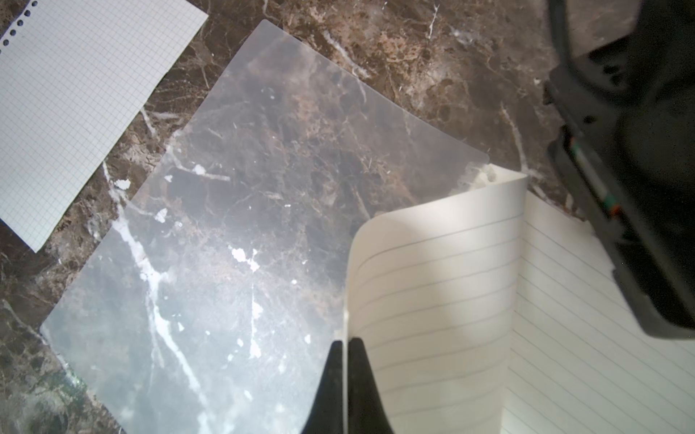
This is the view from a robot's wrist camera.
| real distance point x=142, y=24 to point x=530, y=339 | 34 cm |
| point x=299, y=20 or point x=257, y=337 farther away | Point x=299, y=20 |
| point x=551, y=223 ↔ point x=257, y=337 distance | 19 cm |
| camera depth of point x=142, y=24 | 19 cm |
